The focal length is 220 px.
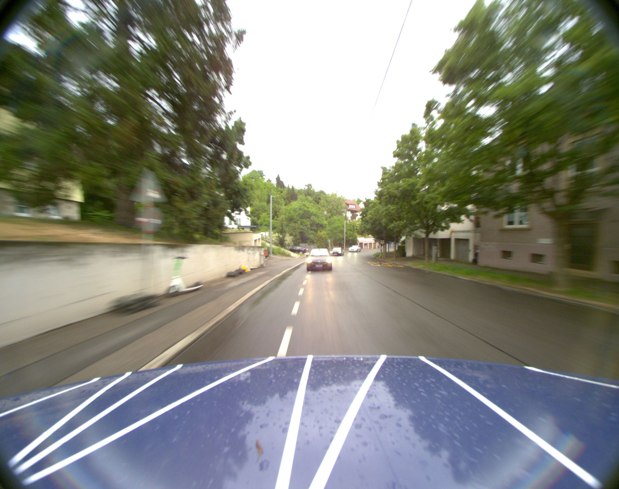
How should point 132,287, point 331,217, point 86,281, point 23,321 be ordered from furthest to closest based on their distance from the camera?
point 331,217 → point 132,287 → point 86,281 → point 23,321

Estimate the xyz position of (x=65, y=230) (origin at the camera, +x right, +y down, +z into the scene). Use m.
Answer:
(-7.80, -0.53, 6.91)

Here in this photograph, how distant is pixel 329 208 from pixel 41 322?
7785 cm

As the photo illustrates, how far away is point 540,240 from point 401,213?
934 cm

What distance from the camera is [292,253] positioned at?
3470 cm

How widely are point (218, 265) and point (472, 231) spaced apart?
2026 cm

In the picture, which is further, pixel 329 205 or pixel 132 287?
pixel 329 205

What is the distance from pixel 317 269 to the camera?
1482cm

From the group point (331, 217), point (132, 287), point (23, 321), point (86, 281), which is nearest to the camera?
point (23, 321)

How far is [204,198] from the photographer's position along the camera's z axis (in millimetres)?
8035

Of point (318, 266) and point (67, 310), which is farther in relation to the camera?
point (318, 266)

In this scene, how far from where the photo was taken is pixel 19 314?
3.26 meters

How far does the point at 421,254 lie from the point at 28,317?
107 feet

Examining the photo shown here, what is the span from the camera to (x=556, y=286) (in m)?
7.47

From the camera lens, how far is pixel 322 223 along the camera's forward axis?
182ft

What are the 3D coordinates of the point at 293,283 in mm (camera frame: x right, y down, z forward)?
(-779, 1672, 9905)

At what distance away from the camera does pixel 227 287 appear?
28.1 ft

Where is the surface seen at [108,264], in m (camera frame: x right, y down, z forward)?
(-4.36, 0.39, 4.68)

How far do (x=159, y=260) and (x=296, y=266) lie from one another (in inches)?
517

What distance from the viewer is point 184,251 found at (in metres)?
7.40

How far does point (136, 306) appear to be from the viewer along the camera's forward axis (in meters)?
4.69

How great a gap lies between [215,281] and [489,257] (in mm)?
17198

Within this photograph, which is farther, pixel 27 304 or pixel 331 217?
pixel 331 217
